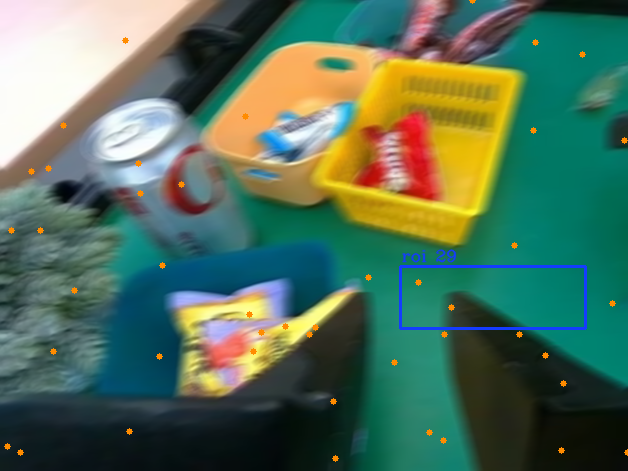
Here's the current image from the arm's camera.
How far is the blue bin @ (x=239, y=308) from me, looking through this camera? About 266 mm
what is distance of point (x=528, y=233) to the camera About 296 mm
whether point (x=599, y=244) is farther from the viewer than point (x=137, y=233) No
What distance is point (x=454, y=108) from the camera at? About 359 mm
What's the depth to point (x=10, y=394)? About 220 mm
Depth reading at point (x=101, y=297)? About 244 mm
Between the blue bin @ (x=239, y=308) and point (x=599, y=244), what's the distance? About 250 mm
